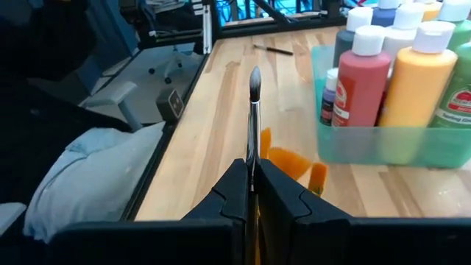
Query: Can you estimate how long the red bottle located at (363, 65) is? Roughly is fine. Answer in a sentence.
Result: It's about 11 cm long.
Query: Before the grasp: does the red bottle located at (363, 65) fit within a 7 cm grip aperture? (Y/N)
Result: Y
Query: What distance is the orange-tipped brush located at (319, 168) from the camera at? Roughly is fine. Tell me briefly.
Result: Estimated at 12 cm.
Query: How much distance separates the camera from the red bottle located at (363, 65)? Roughly is fine. Tell me briefly.
Result: Estimated at 24 cm.
Query: Find the distance between the silver ferrule located at (252, 160) and the camera. Roughly is fine. Tell me briefly.
Result: Maybe 10 cm.
